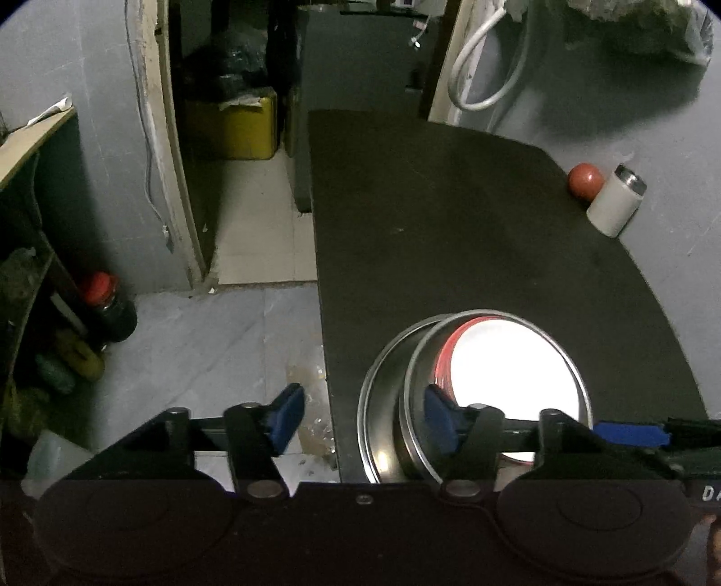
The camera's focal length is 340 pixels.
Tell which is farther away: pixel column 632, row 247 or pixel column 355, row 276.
Pixel column 632, row 247.
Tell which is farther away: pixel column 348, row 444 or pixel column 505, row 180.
Pixel column 505, row 180.
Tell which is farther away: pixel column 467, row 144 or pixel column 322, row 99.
Pixel column 322, row 99.
